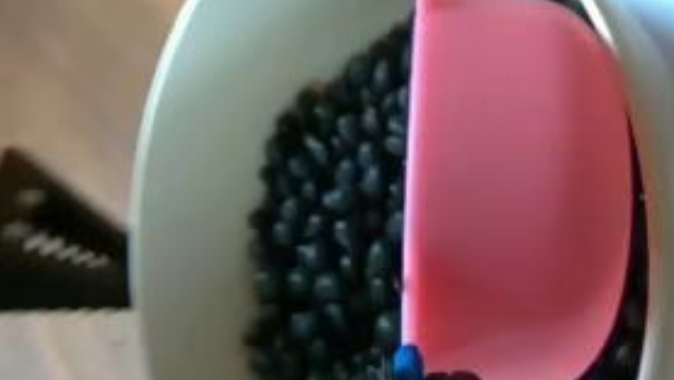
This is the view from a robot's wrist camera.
- Can you tell me which is farther away, point (x=560, y=25) or point (x=232, y=298)?
- Point (x=232, y=298).
- Measure point (x=334, y=66) to point (x=356, y=18), straight line. Answer in centimetres.
- About 1.7 cm.
- Depth to point (x=356, y=18), please. Answer in centimetres.
- About 22.7 cm.
- Would point (x=285, y=10) be more than 12 cm from the camera in this shot? (yes/no)
- Yes.
- Depth of point (x=161, y=69) from the viewer, in centimetres?
- About 21.9 cm.
- How much larger is the depth of point (x=334, y=66) than that of point (x=594, y=144), in centimetres?
- About 11.2 cm.
